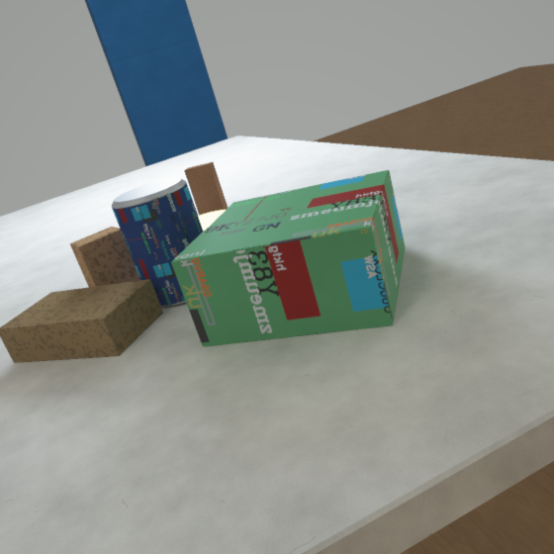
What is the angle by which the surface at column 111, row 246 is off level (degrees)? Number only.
90
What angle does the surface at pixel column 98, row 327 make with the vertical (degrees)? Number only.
0
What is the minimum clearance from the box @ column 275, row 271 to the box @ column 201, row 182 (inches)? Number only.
10.6
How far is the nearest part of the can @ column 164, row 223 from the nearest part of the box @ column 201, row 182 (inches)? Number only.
9.2
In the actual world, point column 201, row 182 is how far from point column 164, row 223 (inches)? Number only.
12.2
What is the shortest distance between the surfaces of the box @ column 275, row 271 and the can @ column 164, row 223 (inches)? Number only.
1.3
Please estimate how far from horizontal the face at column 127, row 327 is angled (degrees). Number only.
90
